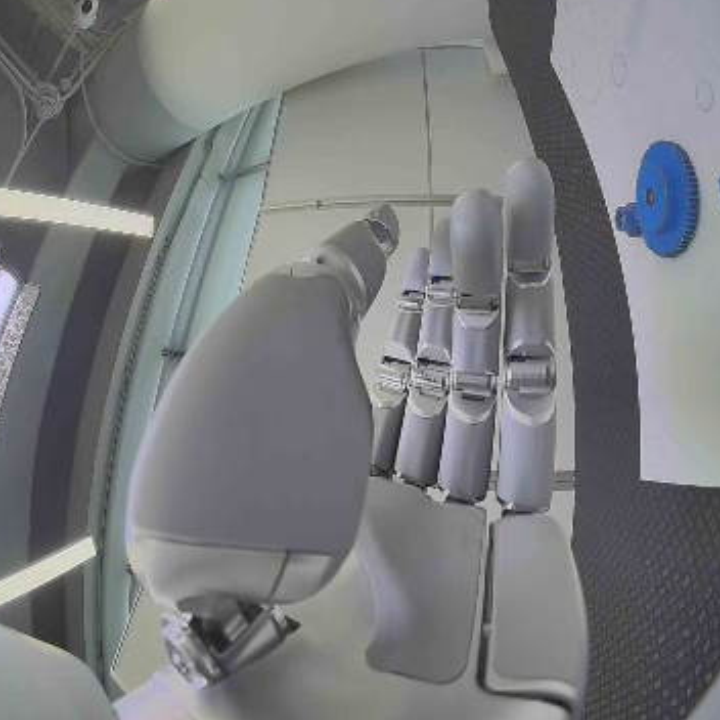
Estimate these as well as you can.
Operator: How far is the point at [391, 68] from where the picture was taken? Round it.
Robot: 4 feet
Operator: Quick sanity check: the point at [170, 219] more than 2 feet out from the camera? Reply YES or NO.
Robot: YES
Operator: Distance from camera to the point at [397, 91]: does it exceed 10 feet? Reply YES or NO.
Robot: NO
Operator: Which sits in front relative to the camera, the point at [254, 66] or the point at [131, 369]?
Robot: the point at [254, 66]
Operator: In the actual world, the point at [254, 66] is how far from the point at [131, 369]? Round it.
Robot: 5 feet
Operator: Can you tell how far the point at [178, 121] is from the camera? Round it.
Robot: 4 feet
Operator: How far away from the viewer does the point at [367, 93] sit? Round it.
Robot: 4 feet
